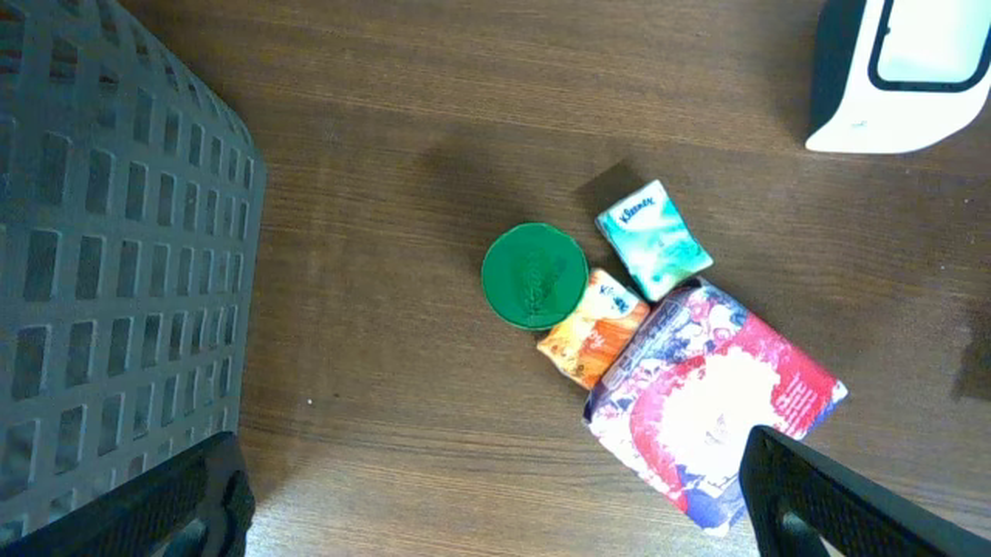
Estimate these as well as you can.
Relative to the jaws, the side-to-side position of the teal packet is 10 cm to the right.
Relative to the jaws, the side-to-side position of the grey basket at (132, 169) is 18 cm to the left.
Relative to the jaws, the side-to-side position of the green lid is 2 cm to the right.
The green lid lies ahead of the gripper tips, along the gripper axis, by 21 cm.
